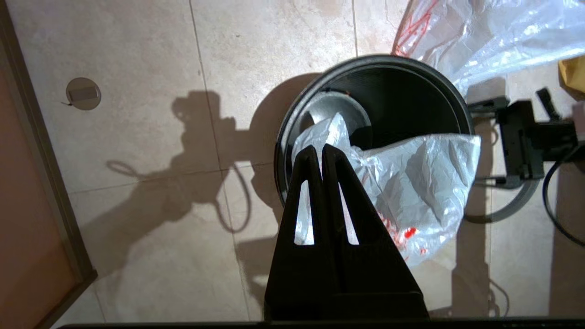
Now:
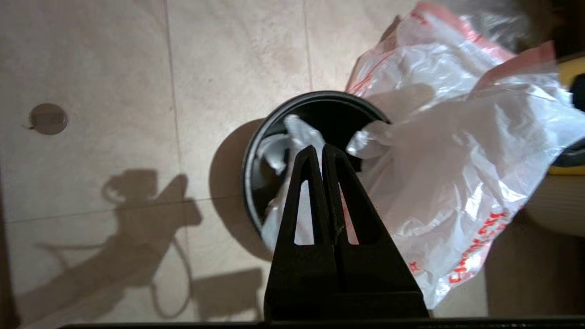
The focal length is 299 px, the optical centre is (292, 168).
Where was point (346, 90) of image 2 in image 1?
[399, 35]
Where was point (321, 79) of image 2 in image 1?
[367, 22]
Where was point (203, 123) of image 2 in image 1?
[234, 86]
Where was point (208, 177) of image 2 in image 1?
[244, 144]
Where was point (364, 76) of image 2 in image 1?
[421, 13]
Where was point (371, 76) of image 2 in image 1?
[431, 13]
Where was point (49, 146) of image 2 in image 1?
[89, 121]
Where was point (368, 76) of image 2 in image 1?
[427, 14]
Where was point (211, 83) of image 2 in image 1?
[239, 39]
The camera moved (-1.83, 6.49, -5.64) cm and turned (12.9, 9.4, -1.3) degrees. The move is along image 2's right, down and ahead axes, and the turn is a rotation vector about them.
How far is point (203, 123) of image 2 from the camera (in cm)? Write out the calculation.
Same point in image 1: (234, 86)
Lens distortion: small
Without the rotation = (234, 86) rotated by (-12.9, -9.4, 1.3) degrees = (185, 151)
Parallax in y = 151 − 123 = 28 px
Pixels from centre = 151 − 168 = -17 px
Depth = (focal length × move down − pixels from centre × move ahead) / parallax = (299 × 6.49 − (-17) × (-5.64)) / 28 = (1940.51 − 95.88) / 28 = 1844.63 / 28 = 65.9 cm
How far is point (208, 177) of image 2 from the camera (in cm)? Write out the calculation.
Same point in image 1: (244, 144)
Lens distortion: small
Without the rotation = (244, 144) rotated by (-12.9, -9.4, 1.3) degrees = (191, 211)
Parallax in y = 211 − 177 = 34 px
Pixels from centre = 211 − 168 = 43 px
Depth = (focal length × move down − pixels from centre × move ahead) / parallax = (299 × 6.49 − 43 × (-5.64)) / 34 = (1940.51 − (-242.52)) / 34 = 2183.03 / 34 = 64.2 cm
